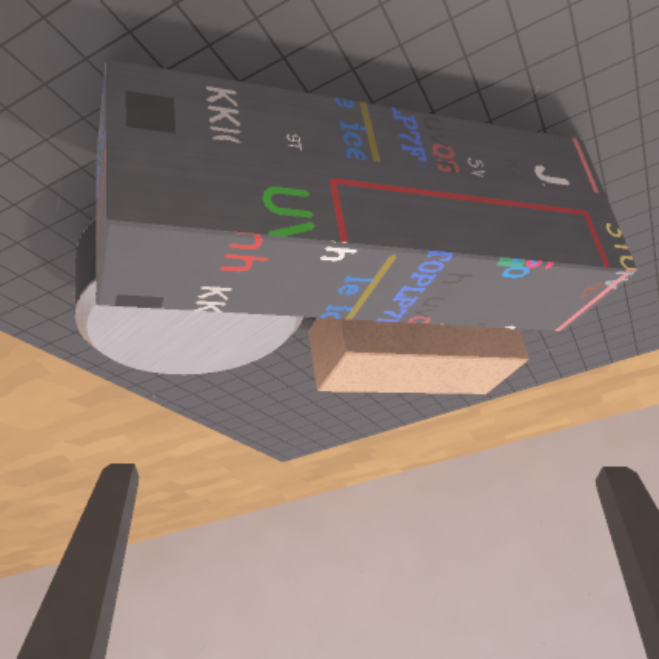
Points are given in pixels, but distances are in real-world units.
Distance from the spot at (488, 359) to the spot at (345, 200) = 15.4 cm
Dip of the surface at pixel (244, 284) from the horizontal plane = 0°
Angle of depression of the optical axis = 29°
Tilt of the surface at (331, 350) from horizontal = 90°
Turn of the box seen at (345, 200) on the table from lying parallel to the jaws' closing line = 19°
